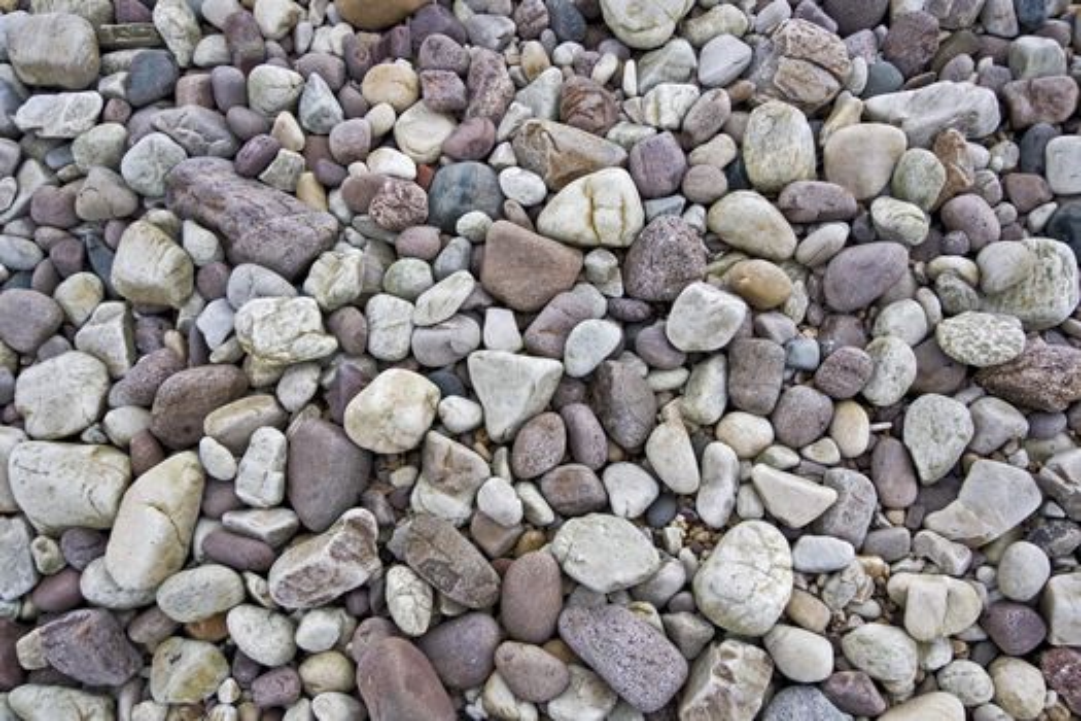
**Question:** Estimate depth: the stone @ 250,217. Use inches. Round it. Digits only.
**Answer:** 37

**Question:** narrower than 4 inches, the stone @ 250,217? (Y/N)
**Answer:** Y.

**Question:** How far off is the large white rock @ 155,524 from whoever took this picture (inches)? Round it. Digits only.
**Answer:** 34

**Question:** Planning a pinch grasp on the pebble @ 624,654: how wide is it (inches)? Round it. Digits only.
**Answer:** 2

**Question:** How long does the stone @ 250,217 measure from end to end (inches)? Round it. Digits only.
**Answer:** 5

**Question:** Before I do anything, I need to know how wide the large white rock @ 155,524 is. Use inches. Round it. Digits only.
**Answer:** 2

